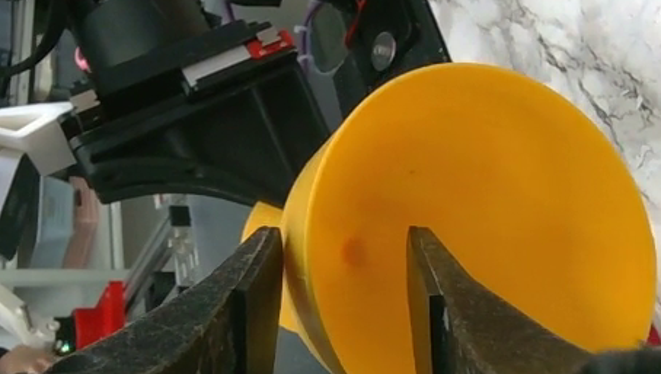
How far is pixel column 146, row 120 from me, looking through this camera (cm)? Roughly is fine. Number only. 25
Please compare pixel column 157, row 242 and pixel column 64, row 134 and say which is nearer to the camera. pixel column 64, row 134
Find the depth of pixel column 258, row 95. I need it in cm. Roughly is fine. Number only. 27
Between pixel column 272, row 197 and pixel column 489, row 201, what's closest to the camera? pixel column 489, row 201
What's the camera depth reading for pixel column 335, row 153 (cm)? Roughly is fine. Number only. 14
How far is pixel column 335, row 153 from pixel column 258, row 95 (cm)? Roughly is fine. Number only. 14
